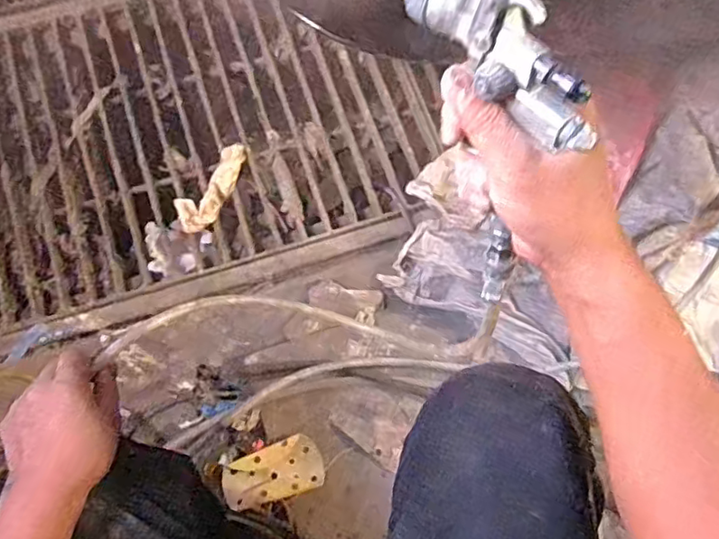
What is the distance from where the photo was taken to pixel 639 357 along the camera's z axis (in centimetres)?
35.0

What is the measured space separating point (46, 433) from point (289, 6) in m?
0.83

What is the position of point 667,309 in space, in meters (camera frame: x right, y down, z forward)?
(0.187, 0.024, 0.355)

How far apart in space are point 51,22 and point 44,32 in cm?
2.6

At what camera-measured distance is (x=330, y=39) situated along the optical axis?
105.6 cm

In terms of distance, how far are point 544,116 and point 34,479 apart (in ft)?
1.61

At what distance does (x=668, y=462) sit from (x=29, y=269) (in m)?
0.91

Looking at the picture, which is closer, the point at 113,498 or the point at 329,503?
the point at 113,498

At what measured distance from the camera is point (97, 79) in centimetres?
99.2

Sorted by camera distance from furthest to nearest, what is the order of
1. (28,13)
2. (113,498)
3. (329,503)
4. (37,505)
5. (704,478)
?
1. (28,13)
2. (329,503)
3. (113,498)
4. (37,505)
5. (704,478)

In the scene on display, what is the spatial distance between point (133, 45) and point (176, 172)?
0.26 meters

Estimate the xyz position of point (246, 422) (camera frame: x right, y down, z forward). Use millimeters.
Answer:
(-170, 230, 864)

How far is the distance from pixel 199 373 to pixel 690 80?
0.83 meters

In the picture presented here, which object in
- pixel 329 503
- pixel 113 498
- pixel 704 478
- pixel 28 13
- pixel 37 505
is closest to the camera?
pixel 704 478

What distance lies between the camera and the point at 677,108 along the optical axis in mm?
838

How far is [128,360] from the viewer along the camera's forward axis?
878 mm

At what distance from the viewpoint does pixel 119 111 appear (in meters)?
0.98

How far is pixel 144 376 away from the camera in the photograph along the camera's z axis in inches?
34.85

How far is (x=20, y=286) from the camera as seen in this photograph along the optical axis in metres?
0.91

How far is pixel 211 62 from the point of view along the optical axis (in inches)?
39.96

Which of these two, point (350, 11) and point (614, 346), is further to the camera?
point (350, 11)

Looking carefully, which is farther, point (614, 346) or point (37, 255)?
point (37, 255)

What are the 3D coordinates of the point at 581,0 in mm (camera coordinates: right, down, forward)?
(263, -319, 703)
